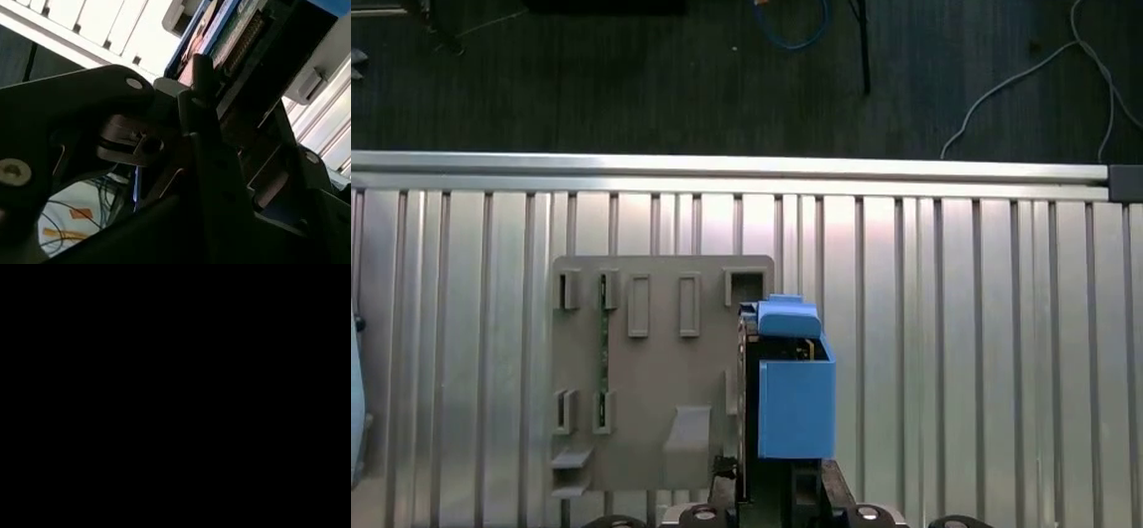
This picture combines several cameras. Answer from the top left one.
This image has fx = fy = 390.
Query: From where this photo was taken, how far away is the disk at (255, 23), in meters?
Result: 0.130
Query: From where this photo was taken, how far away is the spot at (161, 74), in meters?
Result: 0.497
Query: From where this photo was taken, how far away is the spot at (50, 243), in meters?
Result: 1.710
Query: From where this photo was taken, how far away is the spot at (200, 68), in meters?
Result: 0.138
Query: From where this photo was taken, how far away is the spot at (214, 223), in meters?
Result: 0.077
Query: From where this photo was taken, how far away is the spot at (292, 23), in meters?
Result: 0.119
